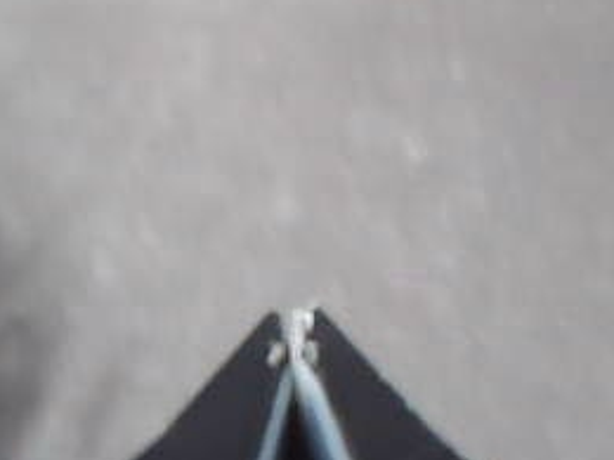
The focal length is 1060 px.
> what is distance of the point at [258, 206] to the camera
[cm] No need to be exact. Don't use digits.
fifty-seven centimetres
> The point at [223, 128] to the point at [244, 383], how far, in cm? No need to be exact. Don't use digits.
fifty-two centimetres
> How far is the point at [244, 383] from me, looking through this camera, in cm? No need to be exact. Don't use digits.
eleven centimetres
